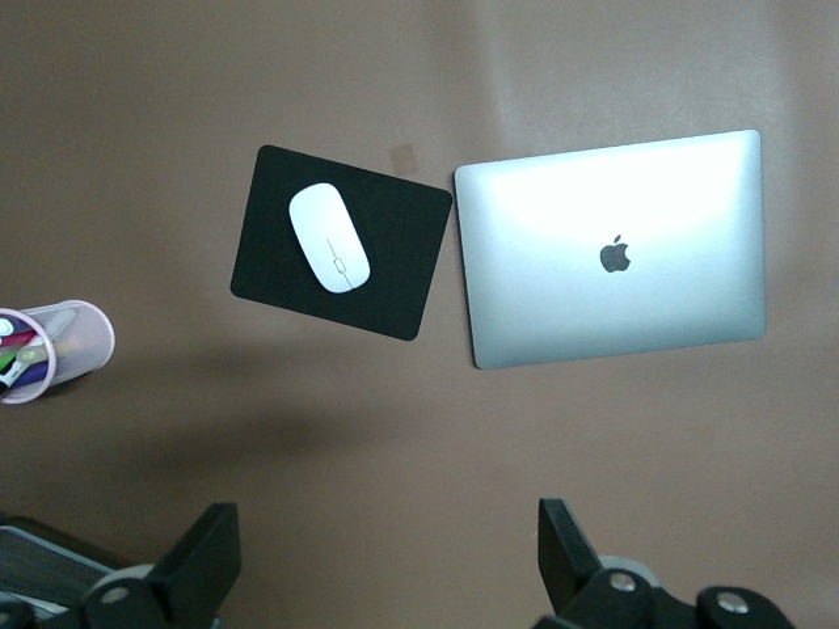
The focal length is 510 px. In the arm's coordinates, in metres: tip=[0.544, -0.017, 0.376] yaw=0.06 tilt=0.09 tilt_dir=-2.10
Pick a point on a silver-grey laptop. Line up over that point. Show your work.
Silver-grey laptop: at (622, 249)
Spot straight below the gripper: (432, 320)
Gap right in the picture: about 0.194 m
Gap up in the picture: about 0.071 m
Picture right, in the arm's axes = (cos(yaw), sin(yaw)) = (cos(0.06), sin(0.06)) = (0.998, 0.060)
Picture up, in the arm's axes = (-sin(yaw), cos(yaw)) = (-0.060, 0.998)
Move = gap right * picture right + gap up * picture up = 0.194 * (0.998, 0.060) + 0.071 * (-0.060, 0.998) = (0.189, 0.082) m
Goal = tip + move = (0.544, -0.017) + (0.189, 0.082) = (0.733, 0.065) m
Distance to move = sqrt(0.189^2 + 0.082^2) = 0.206 m
Already lined up (within 0.02 m)? 0.206 >= 0.02, so no
